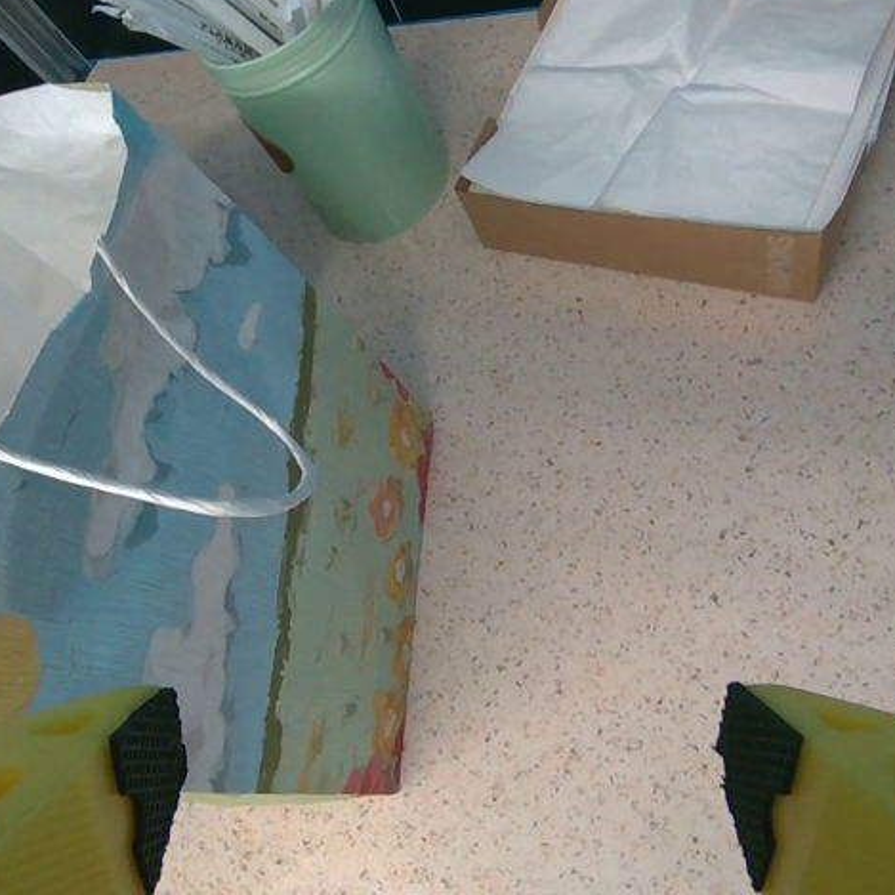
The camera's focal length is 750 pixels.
Current distance from fingertips to the bag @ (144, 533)? Answer in centimetres. Answer in JSON. Answer: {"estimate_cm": 16.9}
I want to know the distance between the gripper fingertips and the green cup. Answer in centimetres. Answer in JSON. Answer: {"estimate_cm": 42.0}
